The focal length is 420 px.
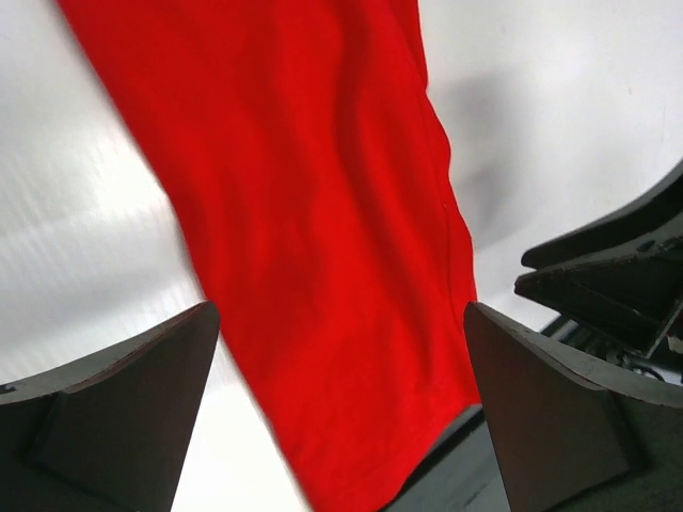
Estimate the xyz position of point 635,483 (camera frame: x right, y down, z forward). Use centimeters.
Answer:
(4.7, 3.3, 6.3)

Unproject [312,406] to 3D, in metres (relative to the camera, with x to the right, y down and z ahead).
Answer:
(-0.012, 0.081, 0.242)

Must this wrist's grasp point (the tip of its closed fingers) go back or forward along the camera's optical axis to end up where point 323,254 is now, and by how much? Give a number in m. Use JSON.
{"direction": "forward", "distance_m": 0.077}

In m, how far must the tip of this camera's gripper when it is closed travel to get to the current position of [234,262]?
0.07

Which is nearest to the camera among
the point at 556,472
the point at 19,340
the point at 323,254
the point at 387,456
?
the point at 556,472

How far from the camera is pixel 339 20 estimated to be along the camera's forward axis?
7.99 inches

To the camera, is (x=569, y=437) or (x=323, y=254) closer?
(x=569, y=437)

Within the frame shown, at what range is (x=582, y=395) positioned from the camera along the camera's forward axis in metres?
0.07

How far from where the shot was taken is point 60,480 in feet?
0.23

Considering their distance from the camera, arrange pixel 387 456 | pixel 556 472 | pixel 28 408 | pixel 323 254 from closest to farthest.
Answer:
pixel 28 408, pixel 556 472, pixel 323 254, pixel 387 456

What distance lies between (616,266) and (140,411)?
0.24 m

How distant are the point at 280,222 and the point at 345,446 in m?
0.15

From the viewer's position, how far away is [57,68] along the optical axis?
15.5 cm

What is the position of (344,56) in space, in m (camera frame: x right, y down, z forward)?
(0.006, -0.105, 0.208)

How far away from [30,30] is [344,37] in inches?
5.09

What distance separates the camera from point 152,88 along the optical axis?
0.561 ft

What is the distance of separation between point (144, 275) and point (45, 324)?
4.0 cm

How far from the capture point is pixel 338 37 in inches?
8.04

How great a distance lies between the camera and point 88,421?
0.08 metres

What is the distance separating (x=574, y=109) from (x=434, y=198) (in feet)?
0.69

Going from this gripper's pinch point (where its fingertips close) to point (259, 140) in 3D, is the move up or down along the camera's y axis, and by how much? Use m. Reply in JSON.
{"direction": "up", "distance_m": 0.076}

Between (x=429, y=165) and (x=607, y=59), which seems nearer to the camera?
(x=429, y=165)

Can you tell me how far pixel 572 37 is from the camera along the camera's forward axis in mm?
339

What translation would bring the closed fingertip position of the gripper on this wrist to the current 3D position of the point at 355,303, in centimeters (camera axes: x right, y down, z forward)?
(1.5, 0.5, 9.6)

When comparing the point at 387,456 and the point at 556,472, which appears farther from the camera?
the point at 387,456

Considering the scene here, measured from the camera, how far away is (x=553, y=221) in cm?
37.1

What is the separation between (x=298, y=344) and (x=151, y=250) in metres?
0.09
